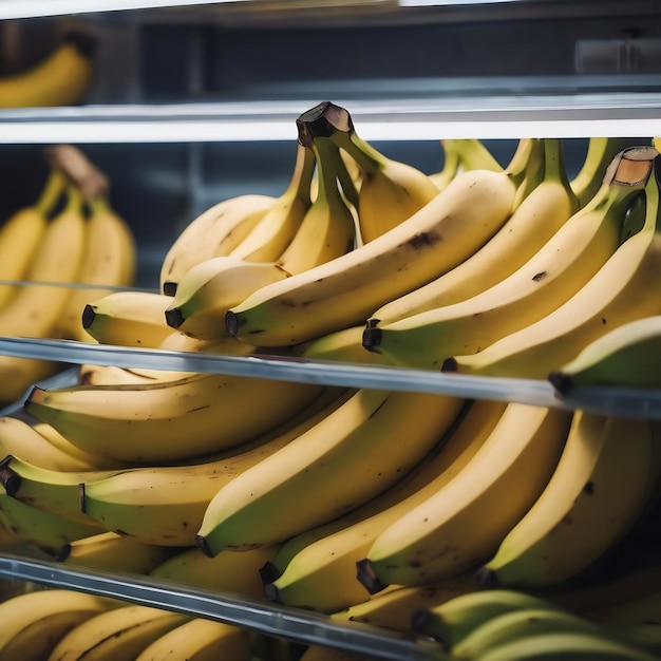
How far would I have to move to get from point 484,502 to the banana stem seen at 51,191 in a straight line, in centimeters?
47.9
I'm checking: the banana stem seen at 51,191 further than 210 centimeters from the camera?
No.
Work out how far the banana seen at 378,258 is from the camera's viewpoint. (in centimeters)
60.9
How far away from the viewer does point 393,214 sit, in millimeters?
647
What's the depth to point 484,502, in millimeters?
571
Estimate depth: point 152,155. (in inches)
34.9
